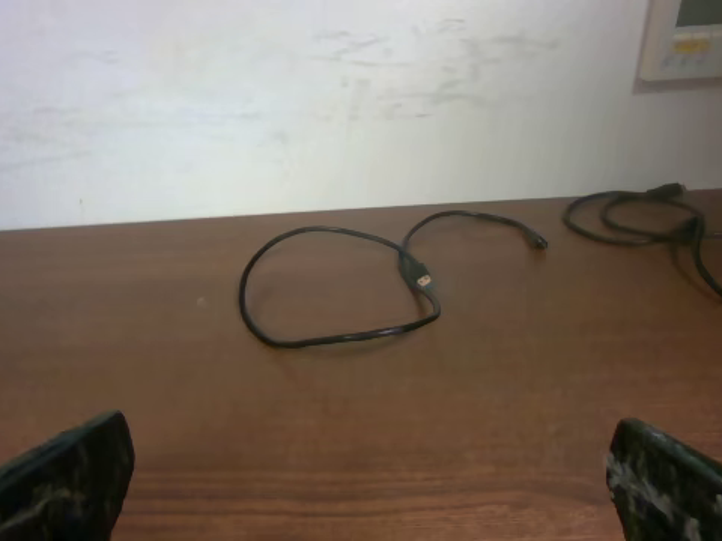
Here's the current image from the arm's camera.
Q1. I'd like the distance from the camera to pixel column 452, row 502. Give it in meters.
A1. 0.267 m

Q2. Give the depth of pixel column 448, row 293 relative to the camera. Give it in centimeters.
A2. 44.6 cm

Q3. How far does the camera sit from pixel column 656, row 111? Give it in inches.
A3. 22.3 in

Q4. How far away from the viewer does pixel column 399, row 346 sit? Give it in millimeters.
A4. 386 mm

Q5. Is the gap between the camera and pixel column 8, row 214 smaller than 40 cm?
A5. No

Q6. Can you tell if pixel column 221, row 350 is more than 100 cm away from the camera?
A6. No

